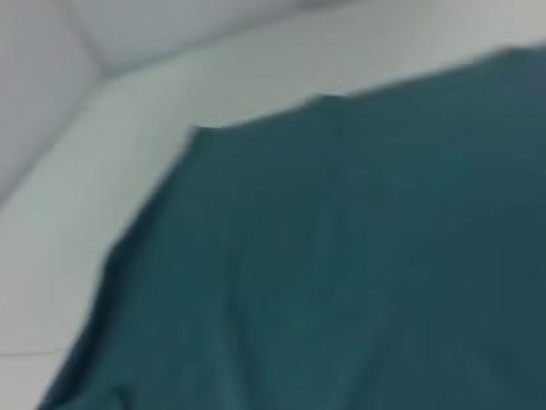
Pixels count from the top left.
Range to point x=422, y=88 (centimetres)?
74.8cm
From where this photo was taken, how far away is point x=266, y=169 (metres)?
0.783m
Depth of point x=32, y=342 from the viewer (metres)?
0.771m
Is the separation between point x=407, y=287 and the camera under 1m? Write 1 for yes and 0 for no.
1
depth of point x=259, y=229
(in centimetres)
70.3cm
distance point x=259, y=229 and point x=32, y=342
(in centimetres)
26.1cm
